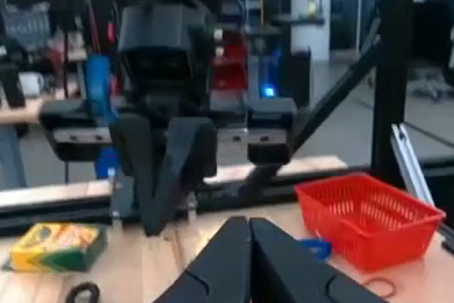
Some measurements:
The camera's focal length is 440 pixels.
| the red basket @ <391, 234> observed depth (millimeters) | 478 |
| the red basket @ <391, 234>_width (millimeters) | 171 |
